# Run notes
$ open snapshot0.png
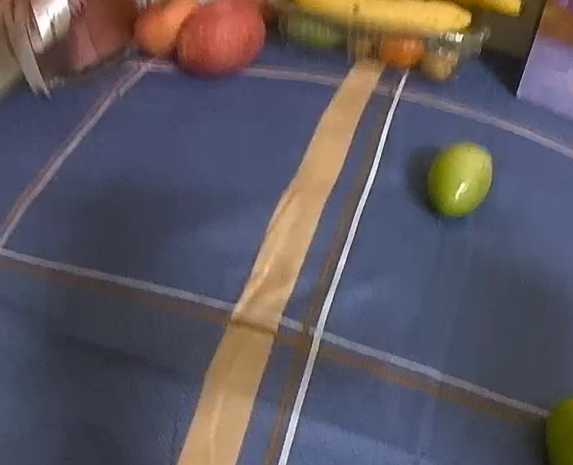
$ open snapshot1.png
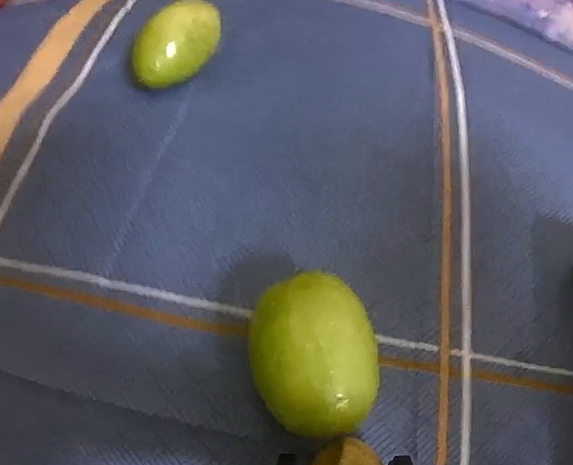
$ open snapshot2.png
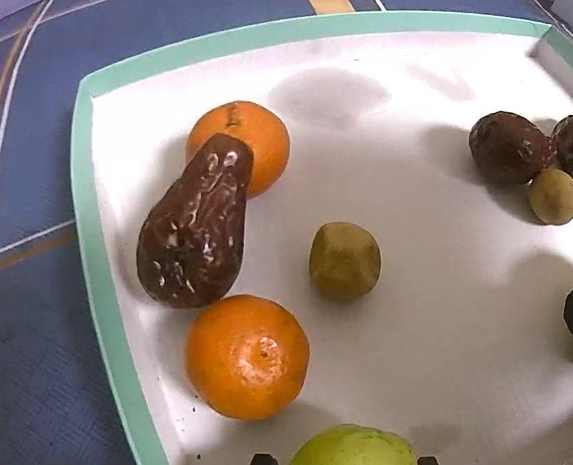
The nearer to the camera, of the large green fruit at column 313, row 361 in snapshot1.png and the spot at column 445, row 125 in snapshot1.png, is the large green fruit at column 313, row 361 in snapshot1.png.
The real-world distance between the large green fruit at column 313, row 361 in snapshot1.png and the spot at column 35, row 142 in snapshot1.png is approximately 16.5 cm.
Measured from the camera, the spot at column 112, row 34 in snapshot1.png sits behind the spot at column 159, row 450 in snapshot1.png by 10.0 cm.
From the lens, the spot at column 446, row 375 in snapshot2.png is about 12.9 cm away.
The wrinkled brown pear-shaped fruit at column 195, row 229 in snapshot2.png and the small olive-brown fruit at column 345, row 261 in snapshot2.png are 4.6 cm apart.
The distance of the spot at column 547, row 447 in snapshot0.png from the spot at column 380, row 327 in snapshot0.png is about 10.0 cm.
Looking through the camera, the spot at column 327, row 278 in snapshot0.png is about 21.5 cm away.
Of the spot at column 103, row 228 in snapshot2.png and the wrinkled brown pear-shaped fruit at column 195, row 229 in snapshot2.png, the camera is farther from the spot at column 103, row 228 in snapshot2.png.
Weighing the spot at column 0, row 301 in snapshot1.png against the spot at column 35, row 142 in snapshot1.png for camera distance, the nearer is the spot at column 0, row 301 in snapshot1.png.
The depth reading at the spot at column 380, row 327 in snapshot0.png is 19.7 cm.
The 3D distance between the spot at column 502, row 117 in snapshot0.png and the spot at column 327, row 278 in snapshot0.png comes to 21.7 cm.
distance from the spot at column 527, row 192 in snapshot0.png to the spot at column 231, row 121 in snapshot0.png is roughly 21.1 cm
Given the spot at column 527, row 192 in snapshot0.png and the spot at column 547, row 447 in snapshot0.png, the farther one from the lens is the spot at column 527, row 192 in snapshot0.png.
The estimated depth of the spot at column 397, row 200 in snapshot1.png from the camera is 17.3 cm.
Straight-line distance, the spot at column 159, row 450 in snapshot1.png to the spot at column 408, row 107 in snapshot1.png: 18.7 cm.
